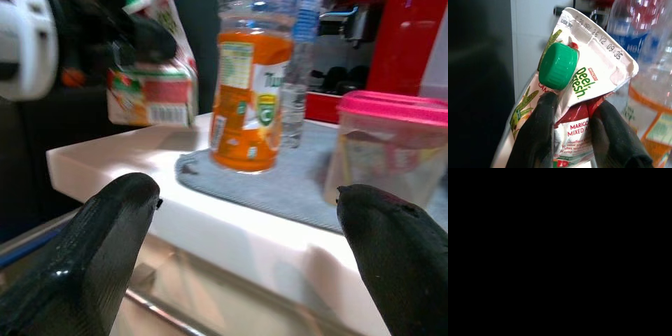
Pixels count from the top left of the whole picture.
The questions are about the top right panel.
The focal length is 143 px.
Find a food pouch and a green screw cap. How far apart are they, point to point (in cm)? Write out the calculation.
Food pouch: pixel (588, 84), depth ≈ 7.7 cm
Green screw cap: pixel (558, 65), depth ≈ 8.6 cm
Difference across the image ≈ 2.0 cm
Depth difference = 8.6 − 7.7 = 0.9 cm
Distance = √(difference across the image² + depth difference²) = √(2.0² + 0.9²) = 2.2 cm
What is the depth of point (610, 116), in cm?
6.6
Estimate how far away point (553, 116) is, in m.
0.069
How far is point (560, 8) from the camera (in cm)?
41.6
